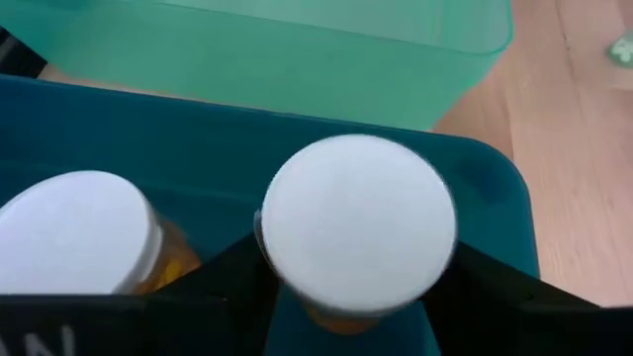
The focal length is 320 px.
(1) Given the wrist camera frame, should the end effector be moved up or down to point directly at the white cap near (356, 222)?
Solution: Up
